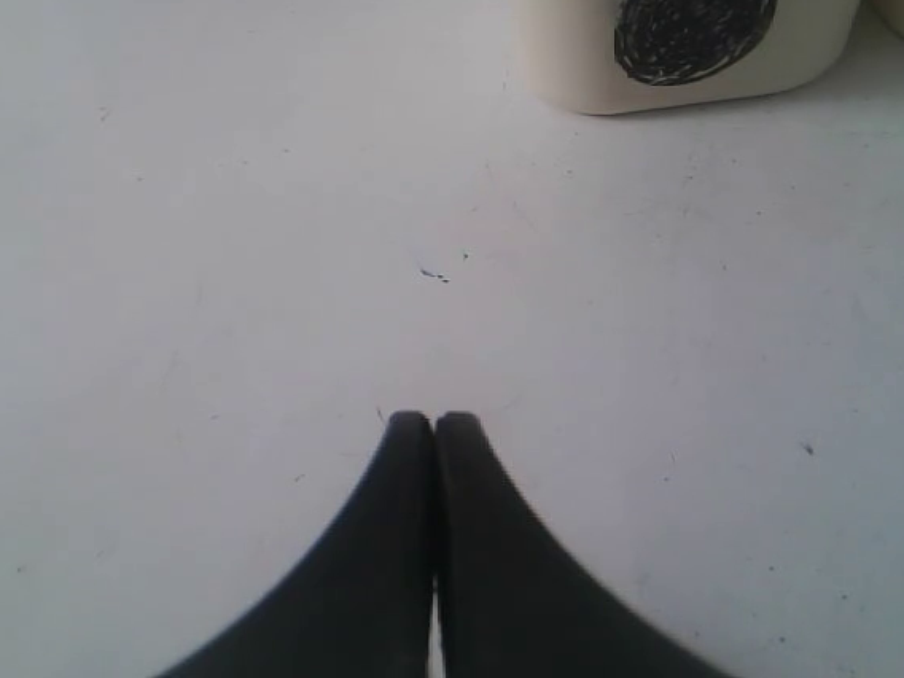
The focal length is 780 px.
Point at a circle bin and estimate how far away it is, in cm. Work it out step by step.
Pixel: (556, 26)
Endpoints: (521, 14), (855, 14)
Apparent size = 855 - 521 = 334 px
True size: about 14.4 cm
Distance = focal length * true size / apparent size = 780 * 14.4 / 334 = 33.6 cm
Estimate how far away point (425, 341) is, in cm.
29.5
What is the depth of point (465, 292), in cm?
31.0
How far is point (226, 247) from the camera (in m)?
0.353
